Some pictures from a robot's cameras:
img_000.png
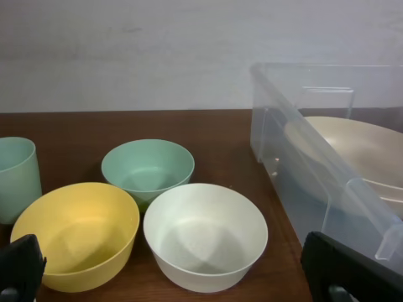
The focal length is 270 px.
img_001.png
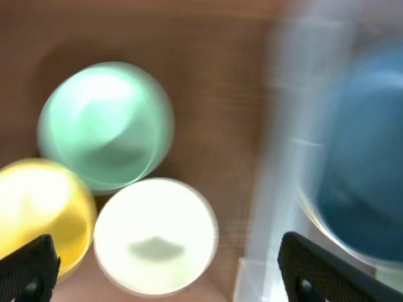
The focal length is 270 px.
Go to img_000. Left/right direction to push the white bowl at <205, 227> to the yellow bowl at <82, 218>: left.
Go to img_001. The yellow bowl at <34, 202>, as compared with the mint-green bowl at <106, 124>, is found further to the left in the image.
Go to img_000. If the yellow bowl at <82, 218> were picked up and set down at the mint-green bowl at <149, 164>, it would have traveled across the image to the right.
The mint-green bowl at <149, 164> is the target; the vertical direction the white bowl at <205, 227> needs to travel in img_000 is up.
